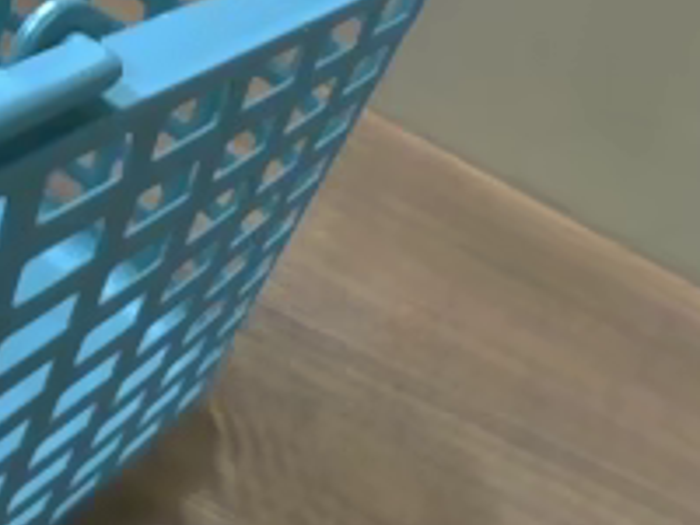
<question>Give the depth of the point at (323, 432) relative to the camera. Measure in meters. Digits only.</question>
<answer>0.531</answer>
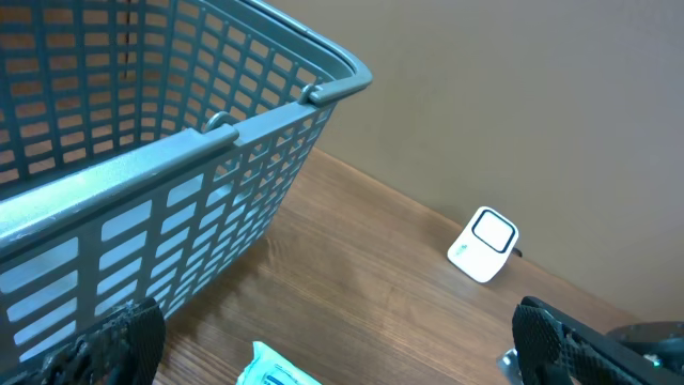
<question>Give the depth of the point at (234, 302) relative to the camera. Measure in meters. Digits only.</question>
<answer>0.409</answer>
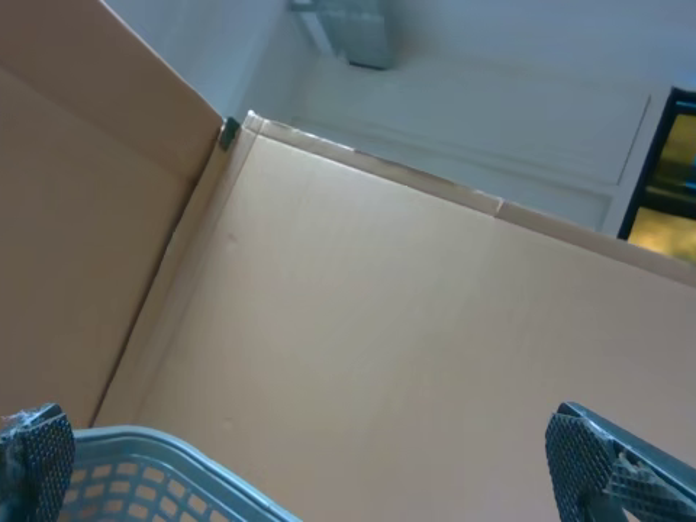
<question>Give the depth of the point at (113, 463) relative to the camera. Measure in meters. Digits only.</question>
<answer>0.543</answer>
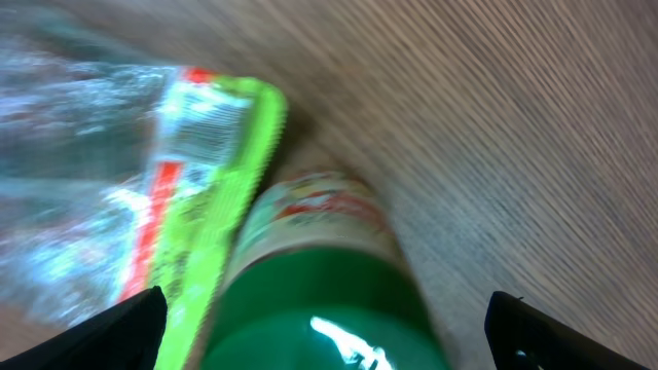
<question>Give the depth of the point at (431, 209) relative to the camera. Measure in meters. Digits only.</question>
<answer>0.157</answer>
